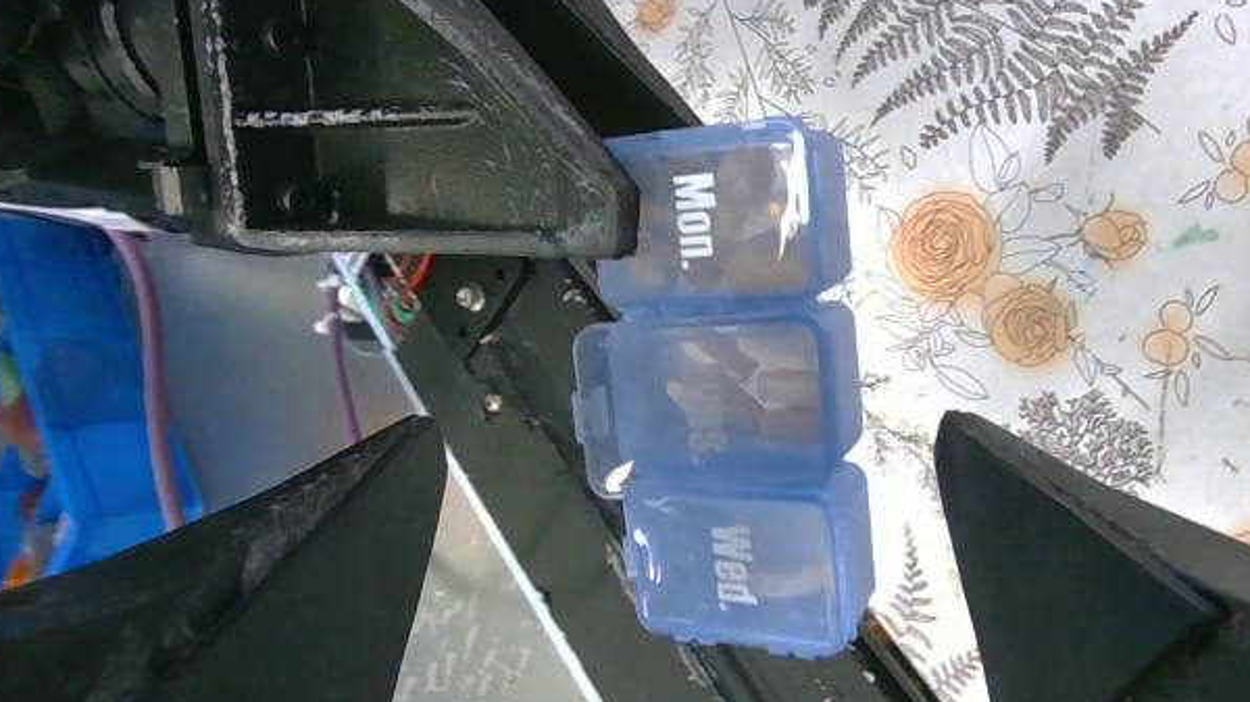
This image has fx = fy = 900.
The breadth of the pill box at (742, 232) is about 33 millimetres.
